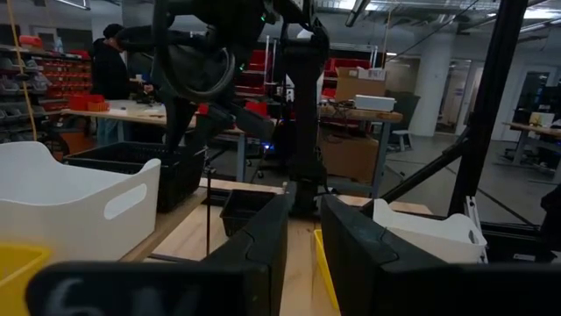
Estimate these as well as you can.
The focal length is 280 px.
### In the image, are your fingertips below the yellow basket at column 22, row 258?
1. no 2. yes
1.

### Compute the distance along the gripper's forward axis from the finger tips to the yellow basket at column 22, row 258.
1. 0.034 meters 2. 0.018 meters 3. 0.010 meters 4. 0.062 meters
4.

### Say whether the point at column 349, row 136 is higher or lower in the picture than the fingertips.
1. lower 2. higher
2.

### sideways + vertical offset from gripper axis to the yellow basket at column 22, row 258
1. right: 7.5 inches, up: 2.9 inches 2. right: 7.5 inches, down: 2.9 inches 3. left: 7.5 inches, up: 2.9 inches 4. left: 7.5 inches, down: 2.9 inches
4.

